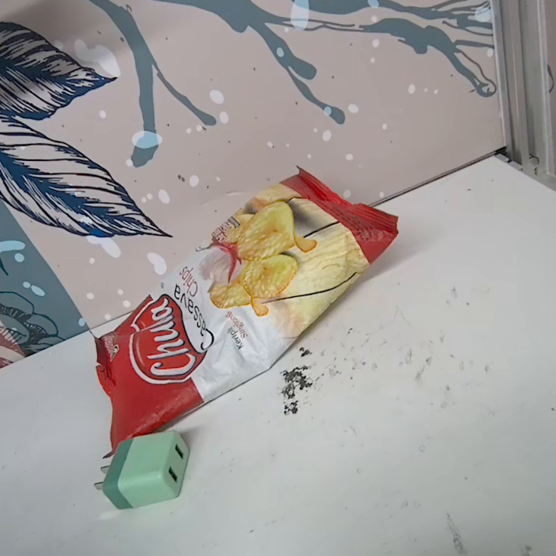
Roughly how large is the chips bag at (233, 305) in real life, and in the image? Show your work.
Real span ≈ 25.5 cm
Opposite edges: (112, 418), (347, 202)
Apparent span = √((347 - 112)² + (418 - 202)²) = 319 px
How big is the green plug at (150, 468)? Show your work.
Real span ≈ 5.4 cm
Opposite edges: (104, 479), (186, 461)
Apparent span = √((186 - 104)² + (479 - 461)²) = 84 px
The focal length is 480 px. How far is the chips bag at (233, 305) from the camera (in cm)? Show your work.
Distance = focal length × real span / apparent span = 480 × 25.5 / 319 = 38.4 cm
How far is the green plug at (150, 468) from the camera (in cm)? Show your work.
Distance = focal length × real span / apparent span = 480 × 5.4 / 84 = 30.9 cm
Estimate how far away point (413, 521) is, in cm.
25.8
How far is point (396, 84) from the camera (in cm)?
53.1
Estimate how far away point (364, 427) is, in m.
0.316
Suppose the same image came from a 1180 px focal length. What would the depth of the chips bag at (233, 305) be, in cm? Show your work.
Distance = focal length × real span / apparent span = 1180 × 25.5 / 319 = 94.3 cm
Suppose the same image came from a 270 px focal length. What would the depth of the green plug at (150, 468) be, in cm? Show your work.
Distance = focal length × real span / apparent span = 270 × 5.4 / 84 = 17.4 cm
